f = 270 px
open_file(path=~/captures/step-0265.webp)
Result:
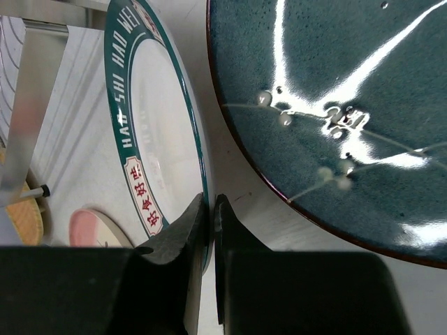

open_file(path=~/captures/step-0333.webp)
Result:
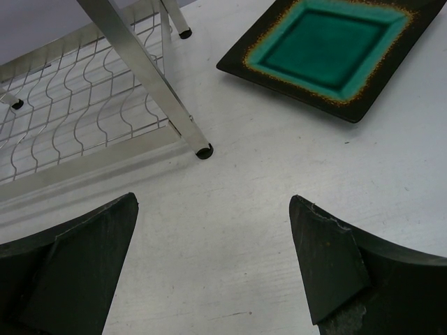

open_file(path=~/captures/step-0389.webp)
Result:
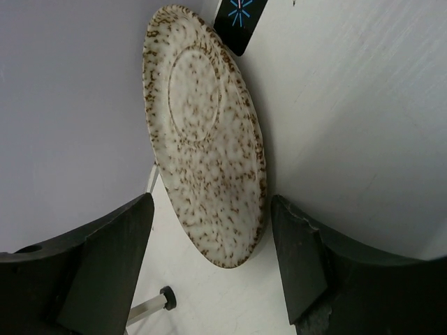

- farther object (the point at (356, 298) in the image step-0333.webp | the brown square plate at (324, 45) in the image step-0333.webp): the brown square plate at (324, 45) in the image step-0333.webp
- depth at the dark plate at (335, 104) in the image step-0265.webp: 6 in
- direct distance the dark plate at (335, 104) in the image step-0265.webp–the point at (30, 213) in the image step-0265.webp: 22 in
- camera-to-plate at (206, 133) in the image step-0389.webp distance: 7 in
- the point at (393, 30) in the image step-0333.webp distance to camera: 13 in
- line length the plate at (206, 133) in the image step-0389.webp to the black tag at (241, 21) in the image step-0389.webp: 3 in
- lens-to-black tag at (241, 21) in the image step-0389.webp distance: 6 in
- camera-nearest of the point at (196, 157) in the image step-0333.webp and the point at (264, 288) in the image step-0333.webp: the point at (264, 288) in the image step-0333.webp
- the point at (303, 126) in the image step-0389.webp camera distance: 5 in
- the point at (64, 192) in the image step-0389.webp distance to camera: 12 in
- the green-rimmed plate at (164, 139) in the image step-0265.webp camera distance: 9 in
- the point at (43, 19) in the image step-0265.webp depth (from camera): 8 in
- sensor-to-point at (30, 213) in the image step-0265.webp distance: 20 in
